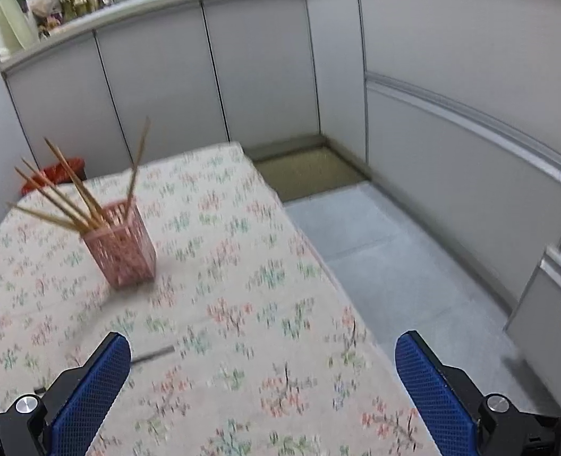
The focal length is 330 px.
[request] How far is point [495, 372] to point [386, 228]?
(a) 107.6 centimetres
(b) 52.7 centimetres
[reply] (b) 52.7 centimetres
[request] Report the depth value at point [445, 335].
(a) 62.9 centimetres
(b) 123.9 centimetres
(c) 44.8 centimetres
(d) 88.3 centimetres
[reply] (a) 62.9 centimetres
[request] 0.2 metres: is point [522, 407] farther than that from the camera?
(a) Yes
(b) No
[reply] (a) Yes
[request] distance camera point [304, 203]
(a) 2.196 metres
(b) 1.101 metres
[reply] (b) 1.101 metres
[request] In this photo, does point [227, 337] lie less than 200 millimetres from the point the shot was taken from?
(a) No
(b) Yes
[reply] (a) No
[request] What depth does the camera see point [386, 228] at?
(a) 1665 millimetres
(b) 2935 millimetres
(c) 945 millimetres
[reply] (c) 945 millimetres
